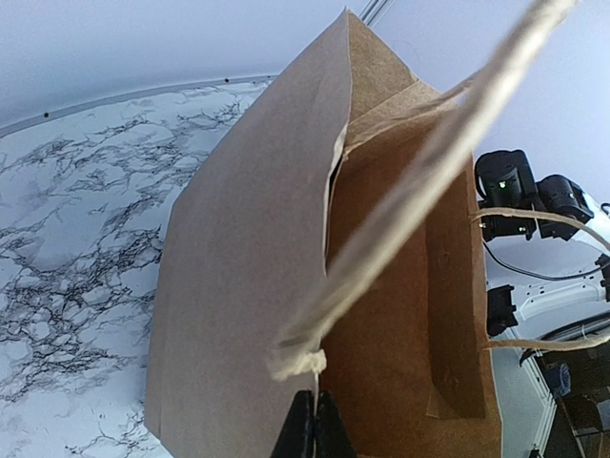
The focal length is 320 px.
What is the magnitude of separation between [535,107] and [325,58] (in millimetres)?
676

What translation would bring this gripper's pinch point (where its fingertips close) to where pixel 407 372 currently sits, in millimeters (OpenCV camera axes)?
(63, 38, 102)

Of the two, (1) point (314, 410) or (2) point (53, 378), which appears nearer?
(1) point (314, 410)

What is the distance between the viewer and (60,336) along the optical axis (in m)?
0.301

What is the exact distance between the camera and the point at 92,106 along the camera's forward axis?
1.519ft

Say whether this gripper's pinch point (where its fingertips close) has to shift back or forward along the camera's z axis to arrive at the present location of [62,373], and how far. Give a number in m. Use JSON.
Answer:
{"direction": "forward", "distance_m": 0.190}

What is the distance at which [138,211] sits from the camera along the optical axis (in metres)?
0.431

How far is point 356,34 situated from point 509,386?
2.829 feet

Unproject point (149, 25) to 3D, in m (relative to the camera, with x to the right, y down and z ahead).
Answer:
(-0.280, -0.363, 0.428)

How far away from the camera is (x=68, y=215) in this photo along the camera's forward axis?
1.214ft

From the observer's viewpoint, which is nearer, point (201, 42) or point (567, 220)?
point (567, 220)

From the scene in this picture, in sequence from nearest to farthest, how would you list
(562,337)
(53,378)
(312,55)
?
(312,55) < (53,378) < (562,337)

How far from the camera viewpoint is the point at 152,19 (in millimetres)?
420

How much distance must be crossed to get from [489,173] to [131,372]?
1.671 ft

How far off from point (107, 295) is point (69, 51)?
0.396 m

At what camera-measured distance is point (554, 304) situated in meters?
0.480

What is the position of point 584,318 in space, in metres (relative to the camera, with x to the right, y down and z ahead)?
(0.712, 0.215, 0.608)

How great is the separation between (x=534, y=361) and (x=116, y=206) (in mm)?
1112

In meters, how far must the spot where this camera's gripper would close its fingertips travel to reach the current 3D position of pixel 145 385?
0.340

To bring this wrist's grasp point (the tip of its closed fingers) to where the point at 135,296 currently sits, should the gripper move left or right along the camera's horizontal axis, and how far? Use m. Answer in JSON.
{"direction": "left", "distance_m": 0.232}

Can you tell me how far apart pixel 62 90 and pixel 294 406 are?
0.623 meters

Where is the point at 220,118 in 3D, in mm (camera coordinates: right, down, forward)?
(-180, -233, 599)

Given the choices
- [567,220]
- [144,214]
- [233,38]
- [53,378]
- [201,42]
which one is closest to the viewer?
[53,378]

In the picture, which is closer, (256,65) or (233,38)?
(233,38)

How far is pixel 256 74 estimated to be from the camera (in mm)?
735

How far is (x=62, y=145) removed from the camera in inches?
15.93

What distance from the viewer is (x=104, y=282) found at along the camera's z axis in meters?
0.362
